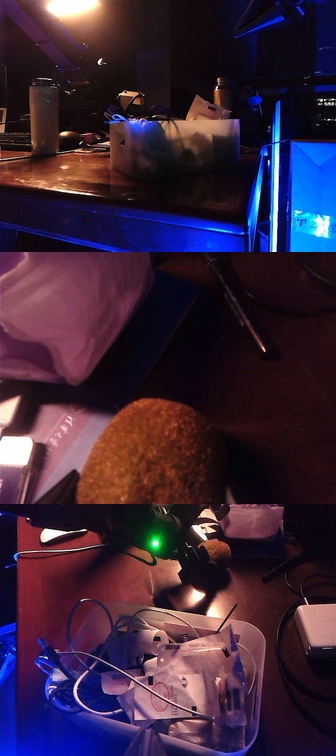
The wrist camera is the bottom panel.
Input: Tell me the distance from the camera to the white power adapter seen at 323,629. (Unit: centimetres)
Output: around 35.0 centimetres
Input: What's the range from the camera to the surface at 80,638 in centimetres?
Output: around 32.4 centimetres
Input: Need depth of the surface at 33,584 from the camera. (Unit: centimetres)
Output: around 51.0 centimetres
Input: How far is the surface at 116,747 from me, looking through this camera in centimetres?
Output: around 31.0 centimetres
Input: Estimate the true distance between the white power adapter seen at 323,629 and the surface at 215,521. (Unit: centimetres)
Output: around 32.7 centimetres
